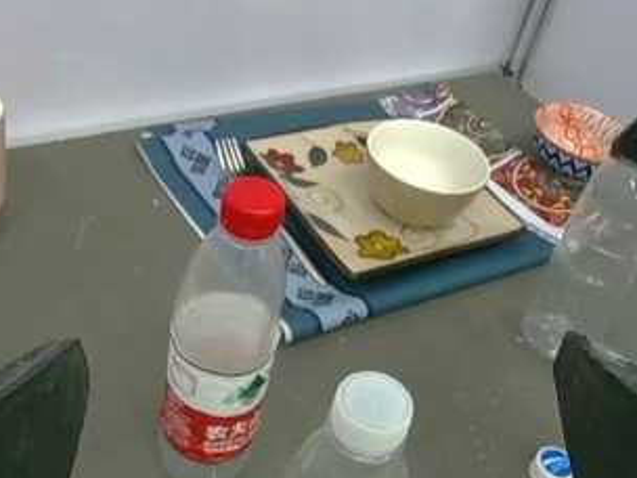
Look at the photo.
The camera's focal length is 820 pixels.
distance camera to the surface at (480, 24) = 108 cm
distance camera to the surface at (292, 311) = 66 cm
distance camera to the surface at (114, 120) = 86 cm
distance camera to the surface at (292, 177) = 79 cm
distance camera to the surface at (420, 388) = 64 cm
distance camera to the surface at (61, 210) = 72 cm
